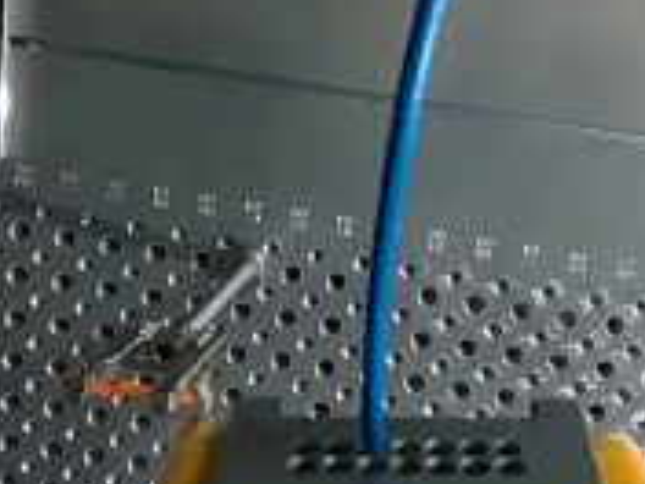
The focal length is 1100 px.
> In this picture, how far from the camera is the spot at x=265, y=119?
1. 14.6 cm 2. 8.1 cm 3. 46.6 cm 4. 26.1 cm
3. 46.6 cm
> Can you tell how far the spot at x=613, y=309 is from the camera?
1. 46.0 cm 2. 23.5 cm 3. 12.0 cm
1. 46.0 cm
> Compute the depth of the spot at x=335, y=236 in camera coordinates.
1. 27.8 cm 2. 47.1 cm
2. 47.1 cm
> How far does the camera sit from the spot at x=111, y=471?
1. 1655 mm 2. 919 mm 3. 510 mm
3. 510 mm
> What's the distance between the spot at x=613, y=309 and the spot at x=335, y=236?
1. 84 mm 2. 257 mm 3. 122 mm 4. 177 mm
3. 122 mm
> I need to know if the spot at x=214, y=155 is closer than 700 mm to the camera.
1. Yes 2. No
1. Yes
